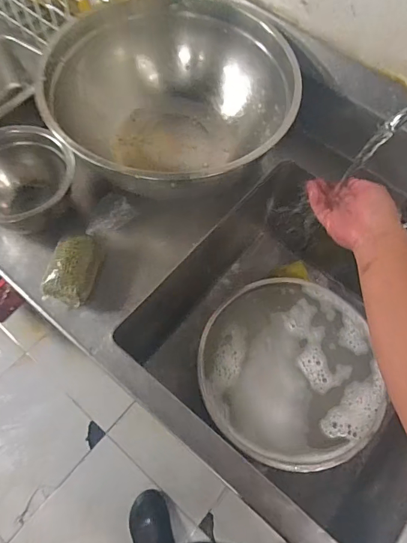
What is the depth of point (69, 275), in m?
0.573
